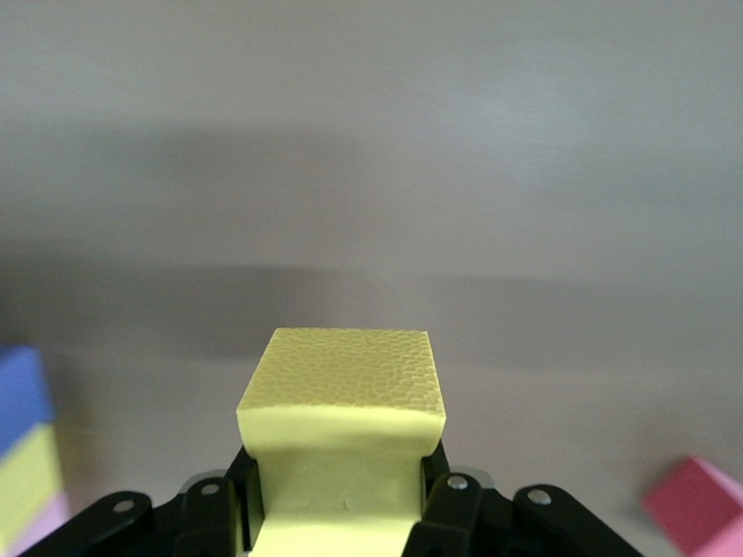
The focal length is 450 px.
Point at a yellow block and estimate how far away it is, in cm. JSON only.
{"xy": [341, 417], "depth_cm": 12.4}
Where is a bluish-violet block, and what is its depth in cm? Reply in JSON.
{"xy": [27, 406], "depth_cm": 30.1}
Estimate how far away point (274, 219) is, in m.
0.293
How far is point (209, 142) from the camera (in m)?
0.277
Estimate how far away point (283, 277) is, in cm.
30.5
